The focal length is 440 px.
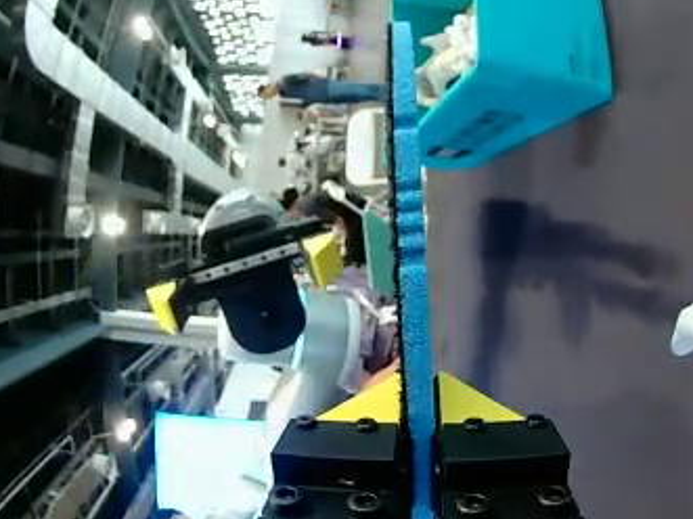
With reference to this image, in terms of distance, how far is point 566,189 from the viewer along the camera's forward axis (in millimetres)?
404

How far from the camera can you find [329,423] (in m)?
0.093

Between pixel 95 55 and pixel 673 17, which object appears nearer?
pixel 673 17

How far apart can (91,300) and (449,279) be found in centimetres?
659.2

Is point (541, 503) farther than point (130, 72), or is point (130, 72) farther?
point (130, 72)

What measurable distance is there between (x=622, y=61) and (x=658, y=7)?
6.4cm

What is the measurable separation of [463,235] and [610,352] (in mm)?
383

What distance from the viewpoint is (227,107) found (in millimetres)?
7609

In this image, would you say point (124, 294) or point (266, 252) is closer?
point (266, 252)

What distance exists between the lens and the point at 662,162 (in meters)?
0.266

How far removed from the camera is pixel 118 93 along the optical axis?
5.443m

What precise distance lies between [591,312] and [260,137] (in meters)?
7.294

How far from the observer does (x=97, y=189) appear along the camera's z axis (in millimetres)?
5689

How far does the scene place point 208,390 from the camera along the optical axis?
6.952 m

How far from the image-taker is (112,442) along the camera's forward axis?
5960 millimetres

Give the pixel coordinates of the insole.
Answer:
(405, 222)

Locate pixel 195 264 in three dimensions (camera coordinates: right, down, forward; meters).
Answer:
(-0.115, 0.006, 0.323)

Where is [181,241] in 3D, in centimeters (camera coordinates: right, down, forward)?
(-304.8, -26.5, 769.6)
